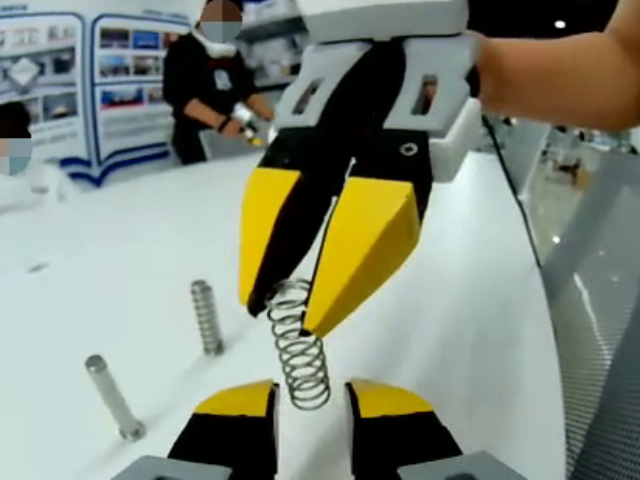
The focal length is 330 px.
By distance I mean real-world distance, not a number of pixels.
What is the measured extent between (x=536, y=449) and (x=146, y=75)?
8.958 feet

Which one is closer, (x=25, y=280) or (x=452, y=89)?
(x=452, y=89)

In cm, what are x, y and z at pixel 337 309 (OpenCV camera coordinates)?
(0.5, 1.9, 8.7)

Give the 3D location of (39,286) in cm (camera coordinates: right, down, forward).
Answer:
(-35.3, 6.4, 30.2)

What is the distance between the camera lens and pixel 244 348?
23.3cm

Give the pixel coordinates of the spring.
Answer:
(302, 347)

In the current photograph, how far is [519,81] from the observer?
0.589 feet

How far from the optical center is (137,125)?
2.067 meters

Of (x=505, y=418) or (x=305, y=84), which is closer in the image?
(x=305, y=84)

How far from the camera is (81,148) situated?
5.644 ft

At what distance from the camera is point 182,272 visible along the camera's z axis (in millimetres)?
351

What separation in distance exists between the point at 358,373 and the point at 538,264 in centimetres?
27.6

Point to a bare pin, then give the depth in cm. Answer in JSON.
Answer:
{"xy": [112, 398], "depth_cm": 13.2}

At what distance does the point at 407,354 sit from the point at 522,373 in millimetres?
87

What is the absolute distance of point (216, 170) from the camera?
109.1 centimetres

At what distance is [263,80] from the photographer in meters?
2.380

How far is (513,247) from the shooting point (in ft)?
1.262

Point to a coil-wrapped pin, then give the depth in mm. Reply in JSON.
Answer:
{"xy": [205, 314], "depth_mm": 212}

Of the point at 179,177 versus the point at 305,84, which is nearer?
the point at 305,84

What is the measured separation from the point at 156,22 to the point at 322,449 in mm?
2841
